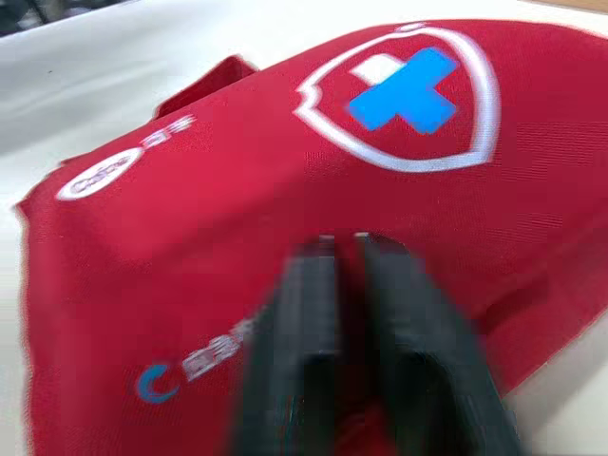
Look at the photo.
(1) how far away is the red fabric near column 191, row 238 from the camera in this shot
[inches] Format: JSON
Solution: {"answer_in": 4}
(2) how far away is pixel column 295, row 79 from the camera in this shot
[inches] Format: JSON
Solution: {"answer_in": 5}
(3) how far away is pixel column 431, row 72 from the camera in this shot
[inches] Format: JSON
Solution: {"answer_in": 5}
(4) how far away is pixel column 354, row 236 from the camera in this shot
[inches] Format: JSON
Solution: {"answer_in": 4}
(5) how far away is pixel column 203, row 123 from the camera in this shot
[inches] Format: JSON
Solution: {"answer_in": 5}
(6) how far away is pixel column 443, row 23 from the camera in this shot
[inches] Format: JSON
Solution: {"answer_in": 5}
